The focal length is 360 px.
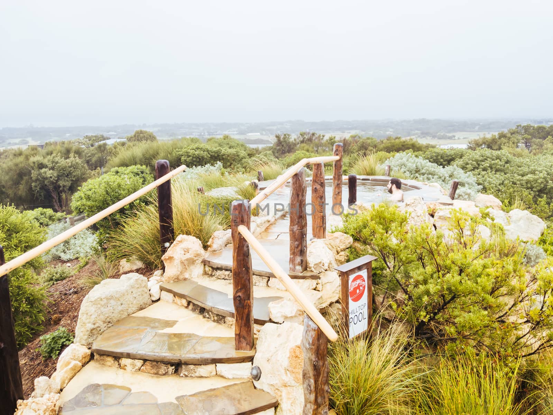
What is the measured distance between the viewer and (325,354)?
2.45m

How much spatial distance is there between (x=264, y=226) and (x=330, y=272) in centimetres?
220

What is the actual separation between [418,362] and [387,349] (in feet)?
2.07

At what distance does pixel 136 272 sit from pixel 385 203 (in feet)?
13.2

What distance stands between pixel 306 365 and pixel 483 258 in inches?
88.8

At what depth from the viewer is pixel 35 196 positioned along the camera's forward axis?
61.8ft

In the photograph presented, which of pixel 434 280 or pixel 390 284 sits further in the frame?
pixel 390 284

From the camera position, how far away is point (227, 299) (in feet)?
12.4

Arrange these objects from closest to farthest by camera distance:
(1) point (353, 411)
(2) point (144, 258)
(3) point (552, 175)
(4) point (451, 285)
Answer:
(1) point (353, 411) → (4) point (451, 285) → (2) point (144, 258) → (3) point (552, 175)

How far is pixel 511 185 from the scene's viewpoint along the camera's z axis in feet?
37.0

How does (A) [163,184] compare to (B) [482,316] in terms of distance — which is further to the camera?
(A) [163,184]

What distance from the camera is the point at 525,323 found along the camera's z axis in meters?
3.13

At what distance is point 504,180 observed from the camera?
38.0ft

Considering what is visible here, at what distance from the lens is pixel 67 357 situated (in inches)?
127

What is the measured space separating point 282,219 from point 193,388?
4066 mm

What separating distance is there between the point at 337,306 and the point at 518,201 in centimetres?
862

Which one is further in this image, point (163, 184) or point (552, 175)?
point (552, 175)

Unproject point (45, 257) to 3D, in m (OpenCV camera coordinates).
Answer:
(-5.67, 1.24, 8.82)

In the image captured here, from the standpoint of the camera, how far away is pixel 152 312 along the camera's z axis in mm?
3987

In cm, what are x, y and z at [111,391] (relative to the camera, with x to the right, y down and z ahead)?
(-137, 152, 298)

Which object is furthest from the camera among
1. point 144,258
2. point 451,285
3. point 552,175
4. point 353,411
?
point 552,175

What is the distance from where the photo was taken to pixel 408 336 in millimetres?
3769

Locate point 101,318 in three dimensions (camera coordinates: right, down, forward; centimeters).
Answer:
(-176, 111, 360)
